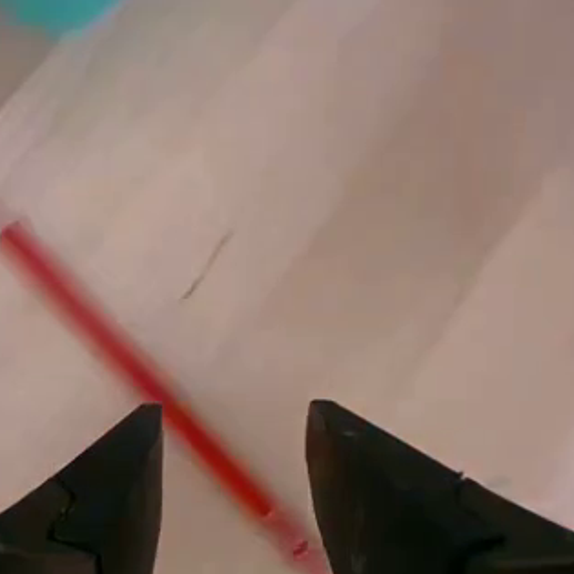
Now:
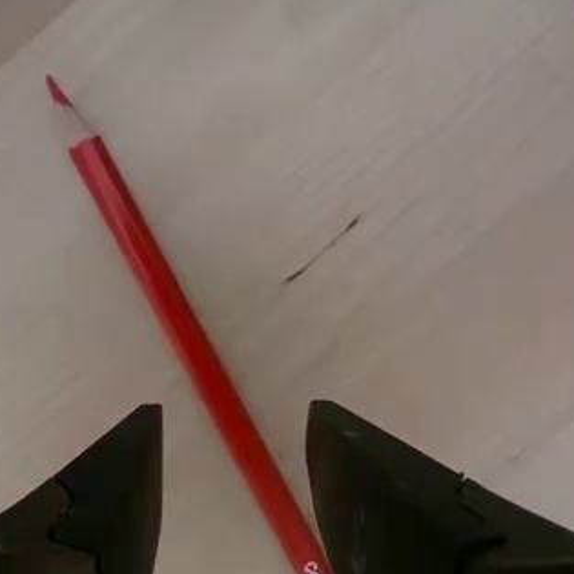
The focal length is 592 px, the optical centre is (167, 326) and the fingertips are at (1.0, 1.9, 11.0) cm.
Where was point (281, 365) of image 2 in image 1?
[201, 359]
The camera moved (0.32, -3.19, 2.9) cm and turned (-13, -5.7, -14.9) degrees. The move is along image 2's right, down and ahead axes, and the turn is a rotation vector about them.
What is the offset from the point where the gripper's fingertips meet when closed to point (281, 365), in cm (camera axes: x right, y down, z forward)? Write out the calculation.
Same point in image 1: (201, 359)
Lens distortion: small
Without the rotation = (201, 359) rotated by (13, 5.7, 14.9) degrees = (269, 240)
Parallax in y = 240 - 365 = -125 px
Pixels from centre = 240 - 326 = -86 px
Depth = (focal length * move down - pixels from centre * move ahead) / parallax = (592 * (-3.19) - (-86) * 2.9) / (-125) = (-1888.48 - (-249.4)) / (-125) = -1639.08 / (-125) = 13.1 cm
Right of the camera = (x - centre x) * depth / focal length = (281 - 167) * 13.1 / 592 = 2.5 cm
Down from the camera = (y - centre y) * depth / focal length = (365 - 326) * 13.1 / 592 = 0.9 cm
Offset = (right, down, depth) - fingertips = (2.5, 0.9, 13.1) - (1.0, 1.9, 11.0) = (1.5, -1.0, 2.1) cm
Is that point where the fingertips would close? no
